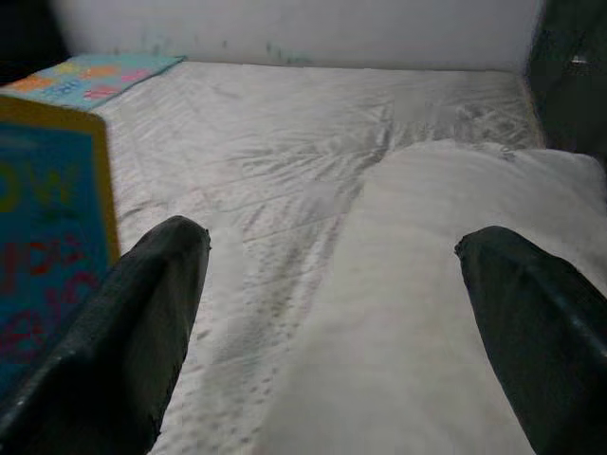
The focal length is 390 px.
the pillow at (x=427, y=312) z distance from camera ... 302 millimetres
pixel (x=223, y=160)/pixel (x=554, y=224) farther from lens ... pixel (x=223, y=160)
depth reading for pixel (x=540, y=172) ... 444 millimetres
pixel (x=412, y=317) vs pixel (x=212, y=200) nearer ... pixel (x=412, y=317)
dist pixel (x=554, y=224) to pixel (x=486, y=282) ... 327 millimetres
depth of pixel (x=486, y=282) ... 91 millimetres
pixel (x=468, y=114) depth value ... 925 millimetres
